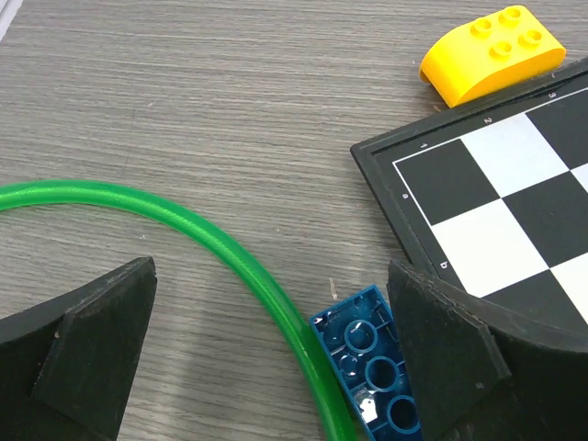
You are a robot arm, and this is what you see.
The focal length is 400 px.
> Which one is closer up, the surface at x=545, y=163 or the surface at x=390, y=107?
The surface at x=545, y=163.
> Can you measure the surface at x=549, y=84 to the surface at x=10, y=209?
Approximately 29.3 cm.
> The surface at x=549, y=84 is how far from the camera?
Approximately 20.2 cm.
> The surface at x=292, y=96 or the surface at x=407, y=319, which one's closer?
The surface at x=407, y=319.
